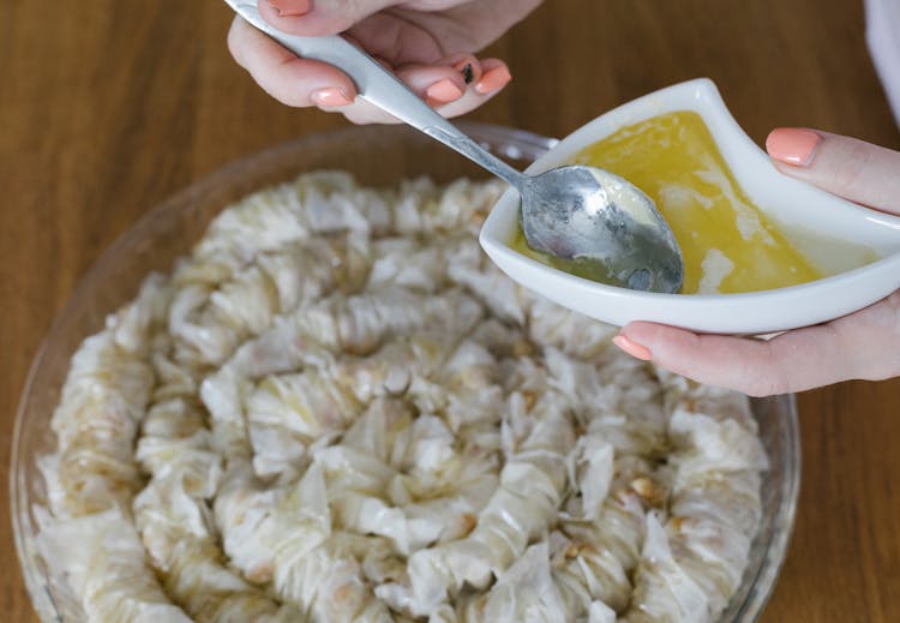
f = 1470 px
The estimated depth of the spoon bowl seen at (x=603, y=227) from the camera is 0.444 m.
The distance separating the surface at (x=274, y=388) and the spoon bowl seen at (x=603, y=227) is roughly 0.133 m.
In the real scene, the surface at (x=247, y=490) and the surface at (x=676, y=214) are separated by 0.165 m, point to point.
Along the camera's viewing axis, the surface at (x=676, y=214) is 0.456 m out.
The surface at (x=274, y=388) lies at roughly 0.504 m from the camera.
The depth at the surface at (x=247, y=490) is 0.484 m.
